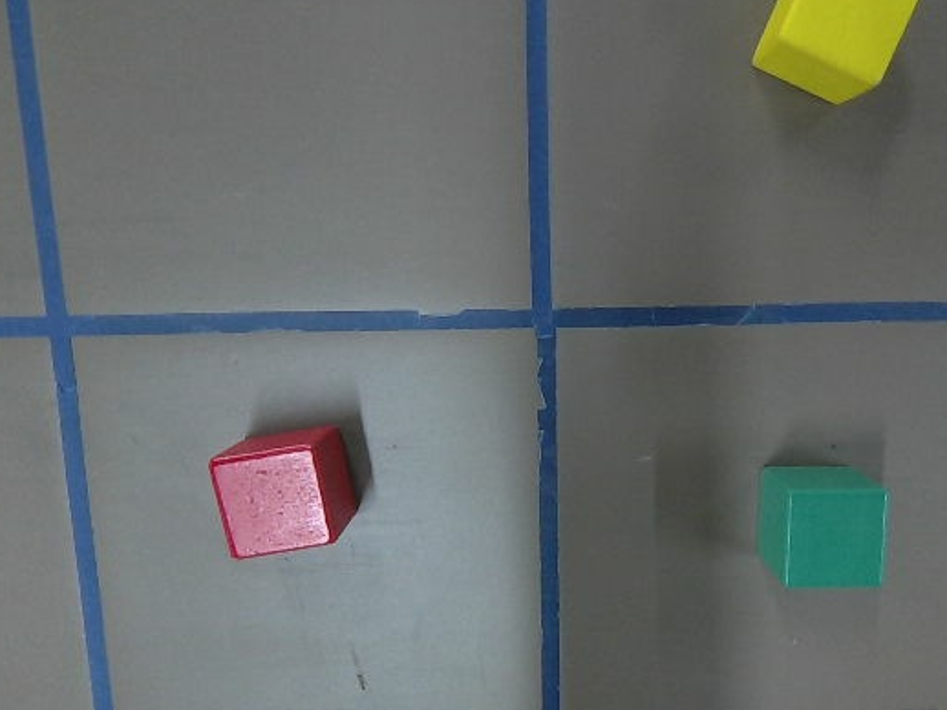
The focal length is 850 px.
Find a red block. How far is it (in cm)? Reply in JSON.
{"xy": [286, 489], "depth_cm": 38.6}
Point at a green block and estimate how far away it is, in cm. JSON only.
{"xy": [821, 513], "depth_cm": 40.3}
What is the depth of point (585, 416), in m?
0.44
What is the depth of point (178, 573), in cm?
44.5
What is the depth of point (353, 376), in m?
0.43
